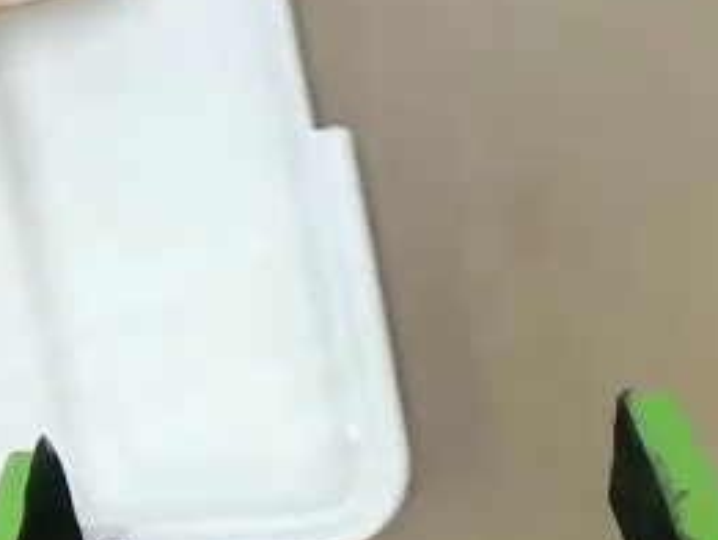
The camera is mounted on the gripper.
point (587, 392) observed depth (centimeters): 43
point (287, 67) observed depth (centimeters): 40
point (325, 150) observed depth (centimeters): 40
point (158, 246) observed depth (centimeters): 44
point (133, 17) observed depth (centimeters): 42
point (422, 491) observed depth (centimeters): 44
